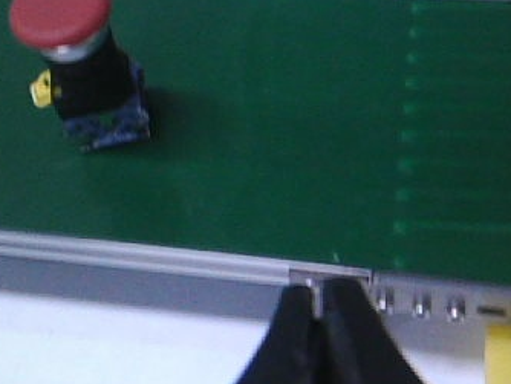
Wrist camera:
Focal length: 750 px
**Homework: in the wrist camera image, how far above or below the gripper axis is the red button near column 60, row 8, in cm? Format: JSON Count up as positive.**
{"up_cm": 1.4}

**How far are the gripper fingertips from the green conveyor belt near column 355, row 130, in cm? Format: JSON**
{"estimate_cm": 22.7}

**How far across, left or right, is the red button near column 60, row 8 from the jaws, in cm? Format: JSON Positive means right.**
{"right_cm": -10.4}

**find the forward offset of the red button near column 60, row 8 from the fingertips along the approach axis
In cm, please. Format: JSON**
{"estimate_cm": 19.7}

